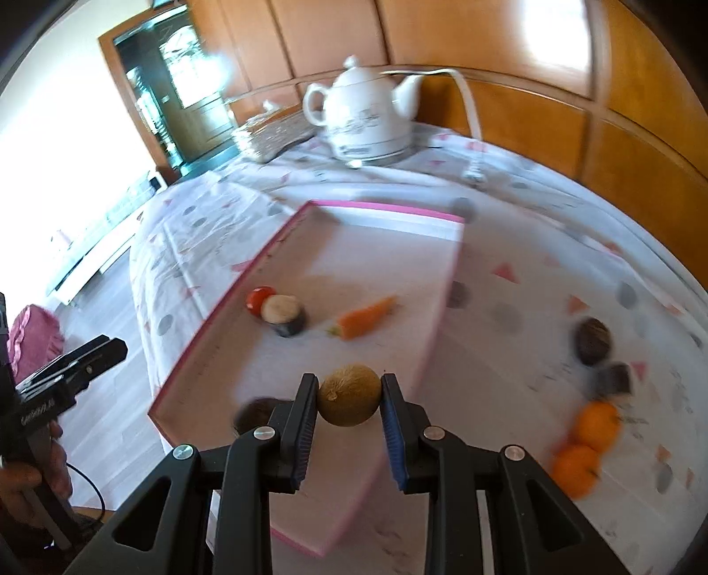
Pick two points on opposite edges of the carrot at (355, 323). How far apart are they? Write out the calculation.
True size ~ 5.6 cm
Edge pixels: (330, 333), (392, 309)
Size in pixels = sqrt((392 - 330)**2 + (333 - 309)**2) = 66 px
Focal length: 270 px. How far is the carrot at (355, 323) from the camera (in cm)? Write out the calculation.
Depth = focal length * true size / size in pixels = 270 * 5.6 / 66 = 22.9 cm
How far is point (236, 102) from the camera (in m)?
0.974
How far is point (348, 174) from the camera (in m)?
0.388
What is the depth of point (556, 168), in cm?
28.0
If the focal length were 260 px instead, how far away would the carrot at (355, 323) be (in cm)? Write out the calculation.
Depth = focal length * true size / size in pixels = 260 * 5.6 / 66 = 22.1 cm
